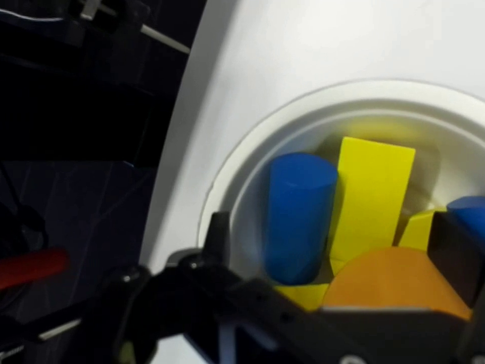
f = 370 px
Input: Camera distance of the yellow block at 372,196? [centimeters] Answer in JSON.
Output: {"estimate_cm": 16.6}
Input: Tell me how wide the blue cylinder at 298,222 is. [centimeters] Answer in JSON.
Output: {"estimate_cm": 2.9}
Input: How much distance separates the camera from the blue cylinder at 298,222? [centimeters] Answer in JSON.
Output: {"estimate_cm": 16.2}
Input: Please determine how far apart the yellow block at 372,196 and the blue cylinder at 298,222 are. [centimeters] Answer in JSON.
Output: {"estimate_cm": 3.5}
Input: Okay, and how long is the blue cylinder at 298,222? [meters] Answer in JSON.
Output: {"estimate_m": 0.062}
